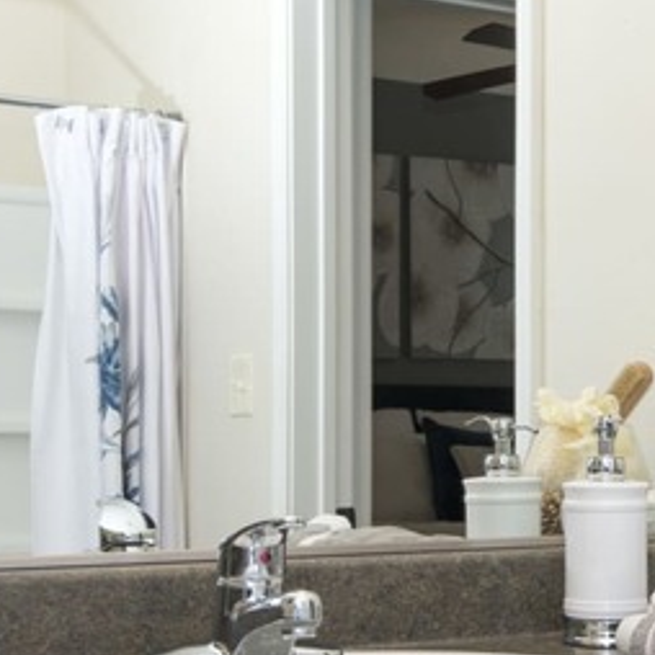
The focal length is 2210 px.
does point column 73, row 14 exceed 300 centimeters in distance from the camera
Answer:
no
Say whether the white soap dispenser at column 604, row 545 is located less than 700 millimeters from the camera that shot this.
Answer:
no
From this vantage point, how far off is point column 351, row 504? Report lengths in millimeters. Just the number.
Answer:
1767
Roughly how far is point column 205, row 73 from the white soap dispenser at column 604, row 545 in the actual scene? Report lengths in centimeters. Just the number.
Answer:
48
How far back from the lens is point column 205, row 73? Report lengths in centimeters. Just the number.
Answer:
170
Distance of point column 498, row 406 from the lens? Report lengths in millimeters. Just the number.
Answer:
1853
